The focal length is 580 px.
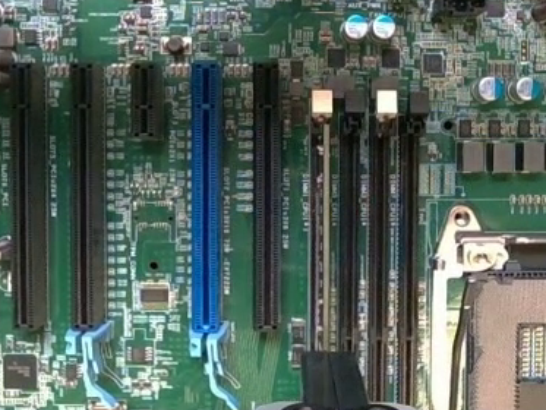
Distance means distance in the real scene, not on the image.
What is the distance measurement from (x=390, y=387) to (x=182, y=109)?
12.1cm

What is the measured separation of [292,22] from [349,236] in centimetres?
7.7

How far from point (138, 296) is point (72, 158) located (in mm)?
53

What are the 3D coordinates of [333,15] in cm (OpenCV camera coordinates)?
(2.1, -6.6, 19.6)

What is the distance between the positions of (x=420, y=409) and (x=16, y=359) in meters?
0.143

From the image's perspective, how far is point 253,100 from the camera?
0.637 ft

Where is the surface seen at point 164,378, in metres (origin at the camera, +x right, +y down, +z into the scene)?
(-0.038, 0.061, 0.209)

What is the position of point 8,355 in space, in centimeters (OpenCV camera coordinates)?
(-9.3, 5.3, 20.8)

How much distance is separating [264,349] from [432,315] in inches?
2.37

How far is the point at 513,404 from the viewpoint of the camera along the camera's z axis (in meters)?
0.206

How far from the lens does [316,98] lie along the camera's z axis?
0.180m

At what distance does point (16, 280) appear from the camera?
0.654ft

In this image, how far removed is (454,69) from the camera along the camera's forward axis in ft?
0.644

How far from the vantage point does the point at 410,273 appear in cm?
20.3

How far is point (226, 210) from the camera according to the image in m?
0.203

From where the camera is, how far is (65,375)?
21.0 cm

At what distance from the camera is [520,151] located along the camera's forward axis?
0.641 feet

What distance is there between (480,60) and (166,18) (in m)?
0.111
